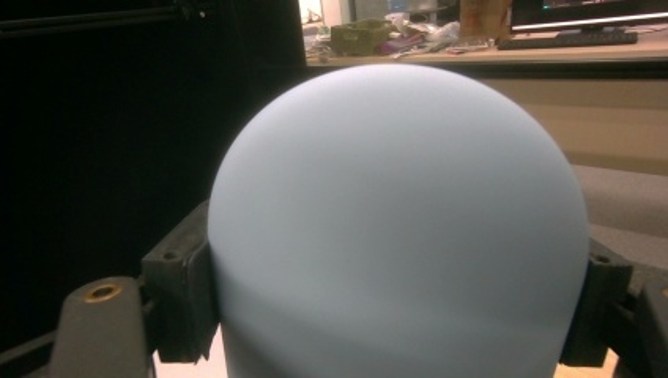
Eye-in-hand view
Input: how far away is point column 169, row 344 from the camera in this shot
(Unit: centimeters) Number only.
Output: 7.2
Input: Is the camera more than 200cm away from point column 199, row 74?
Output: No
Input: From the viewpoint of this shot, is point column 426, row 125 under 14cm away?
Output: Yes
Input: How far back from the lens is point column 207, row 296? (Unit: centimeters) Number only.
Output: 7.6
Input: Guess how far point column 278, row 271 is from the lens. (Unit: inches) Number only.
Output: 2.6
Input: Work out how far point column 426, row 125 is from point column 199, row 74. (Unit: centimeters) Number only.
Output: 136.3
